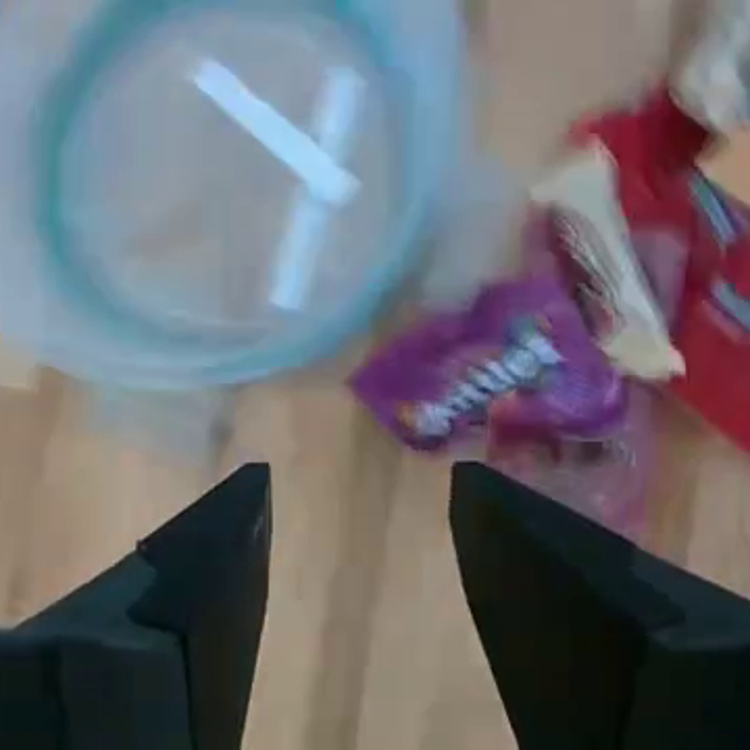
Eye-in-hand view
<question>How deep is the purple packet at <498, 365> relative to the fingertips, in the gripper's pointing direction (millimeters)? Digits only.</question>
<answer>121</answer>
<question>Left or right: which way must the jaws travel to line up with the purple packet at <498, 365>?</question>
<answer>right</answer>
